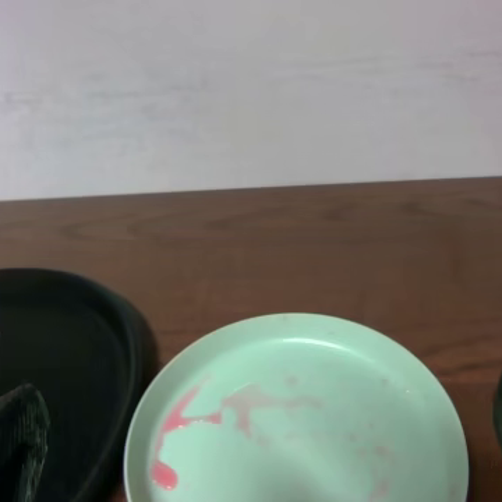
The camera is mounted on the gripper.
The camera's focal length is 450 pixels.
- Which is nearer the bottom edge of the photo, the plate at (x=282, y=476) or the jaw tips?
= the plate at (x=282, y=476)
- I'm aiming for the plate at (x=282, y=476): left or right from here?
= right
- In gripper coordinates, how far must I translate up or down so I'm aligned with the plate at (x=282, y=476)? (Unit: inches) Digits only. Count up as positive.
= -6.0
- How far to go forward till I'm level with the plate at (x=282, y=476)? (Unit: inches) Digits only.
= 4.2
